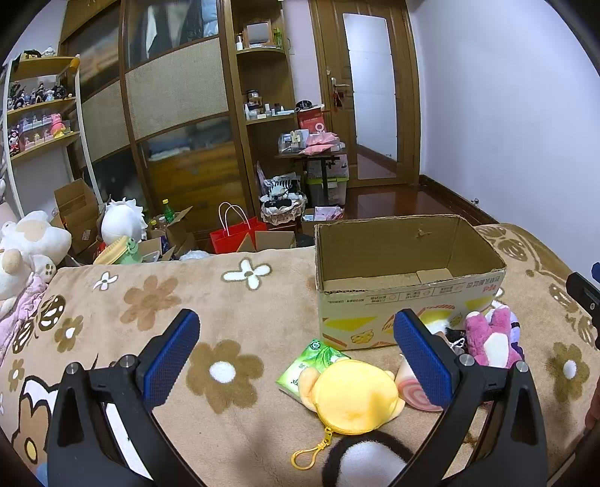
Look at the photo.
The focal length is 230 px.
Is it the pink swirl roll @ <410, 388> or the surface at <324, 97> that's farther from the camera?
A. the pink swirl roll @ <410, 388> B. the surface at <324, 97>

B

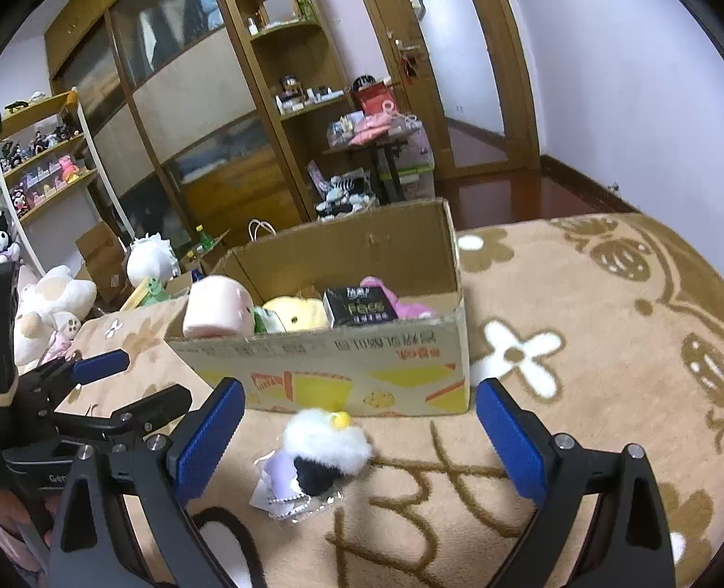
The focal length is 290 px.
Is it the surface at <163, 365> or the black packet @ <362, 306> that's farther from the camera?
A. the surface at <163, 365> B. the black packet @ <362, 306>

A

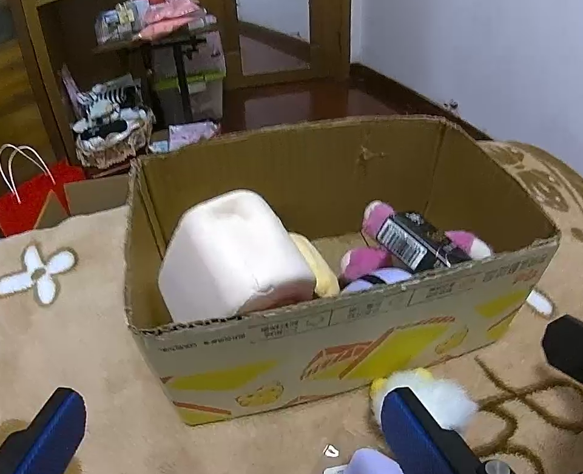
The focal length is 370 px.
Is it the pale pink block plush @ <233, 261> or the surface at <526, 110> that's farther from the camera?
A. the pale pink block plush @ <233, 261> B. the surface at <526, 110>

B

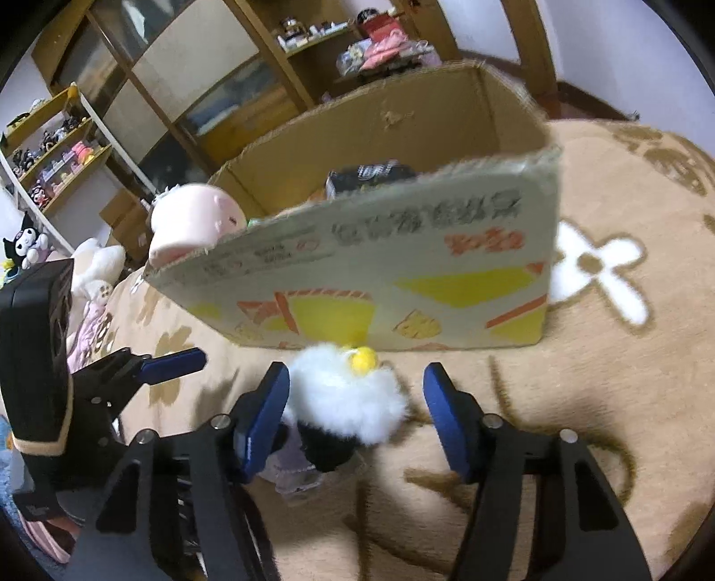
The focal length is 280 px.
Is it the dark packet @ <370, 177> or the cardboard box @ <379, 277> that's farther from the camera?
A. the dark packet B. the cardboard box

A

